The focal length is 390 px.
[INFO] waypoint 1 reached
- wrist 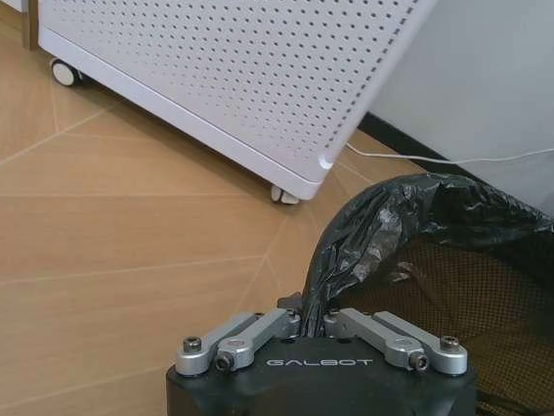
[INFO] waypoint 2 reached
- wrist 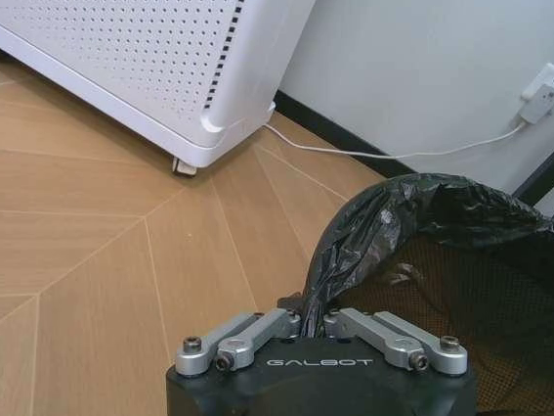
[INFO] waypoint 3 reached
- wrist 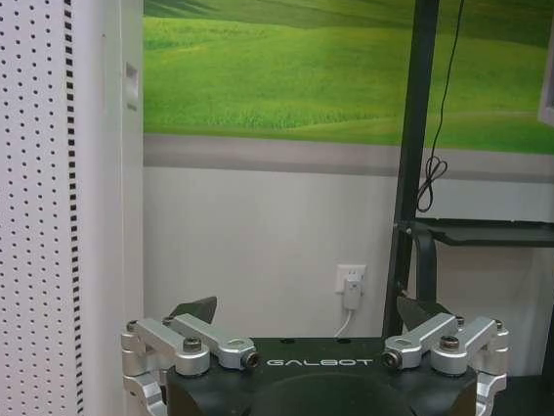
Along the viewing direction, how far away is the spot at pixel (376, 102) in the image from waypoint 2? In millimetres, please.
Relative to the camera, the spot at pixel (376, 102) in the image from waypoint 2 sits at a depth of 1025 millimetres.
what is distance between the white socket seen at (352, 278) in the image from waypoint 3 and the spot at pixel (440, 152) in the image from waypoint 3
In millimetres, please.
Measured in 3D, the distance from the white socket seen at (352, 278) in the image from waypoint 3 to the spot at pixel (440, 152) in the image from waypoint 3 is 434 millimetres.
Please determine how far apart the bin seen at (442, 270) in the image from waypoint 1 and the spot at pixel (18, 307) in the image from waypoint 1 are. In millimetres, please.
From the bin seen at (442, 270) in the image from waypoint 1 to the spot at pixel (18, 307) in the image from waypoint 1 it is 449 millimetres.
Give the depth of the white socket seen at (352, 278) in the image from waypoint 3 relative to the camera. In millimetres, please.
By my estimate, the white socket seen at (352, 278) in the image from waypoint 3 is 1092 millimetres from the camera.
